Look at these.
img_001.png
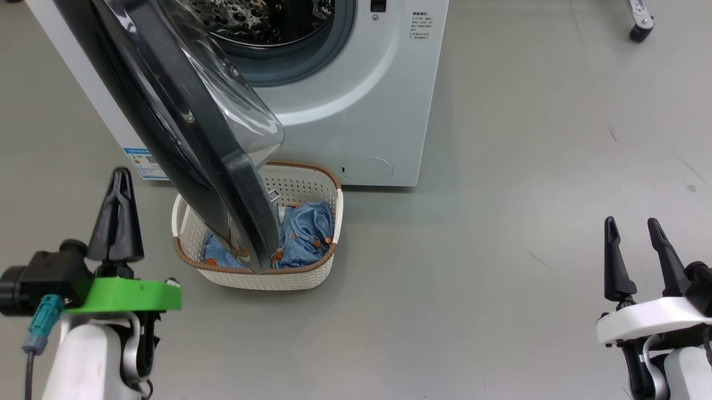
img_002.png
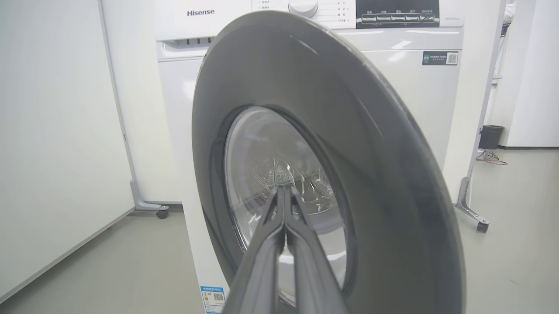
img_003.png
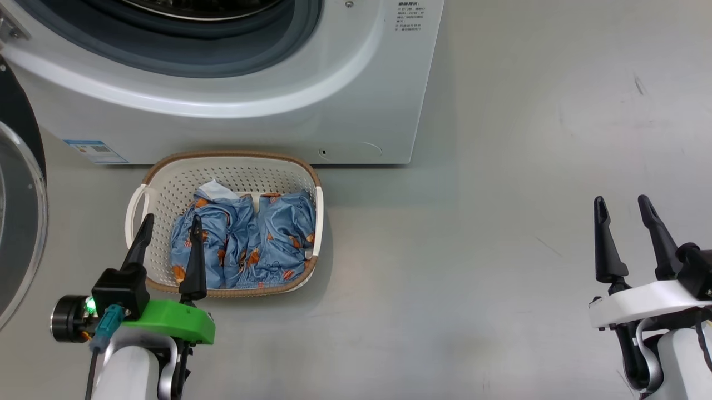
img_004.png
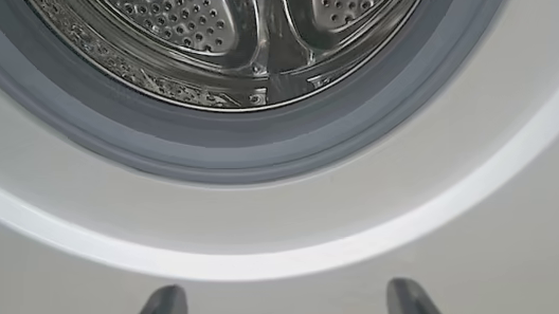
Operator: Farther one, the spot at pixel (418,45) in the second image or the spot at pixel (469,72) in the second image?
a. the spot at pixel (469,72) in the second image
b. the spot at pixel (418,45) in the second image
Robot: a.
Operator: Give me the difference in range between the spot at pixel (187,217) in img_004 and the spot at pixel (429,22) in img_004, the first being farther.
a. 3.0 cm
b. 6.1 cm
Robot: b.
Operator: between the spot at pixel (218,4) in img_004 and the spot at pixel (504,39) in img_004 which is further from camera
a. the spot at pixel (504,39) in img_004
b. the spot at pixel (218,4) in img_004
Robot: b.
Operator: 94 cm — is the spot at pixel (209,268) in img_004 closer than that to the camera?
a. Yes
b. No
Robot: a.
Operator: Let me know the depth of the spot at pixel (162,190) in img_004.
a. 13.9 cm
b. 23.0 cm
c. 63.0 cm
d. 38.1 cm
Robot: d.
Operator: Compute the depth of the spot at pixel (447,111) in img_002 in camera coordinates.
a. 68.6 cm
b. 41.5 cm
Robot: b.
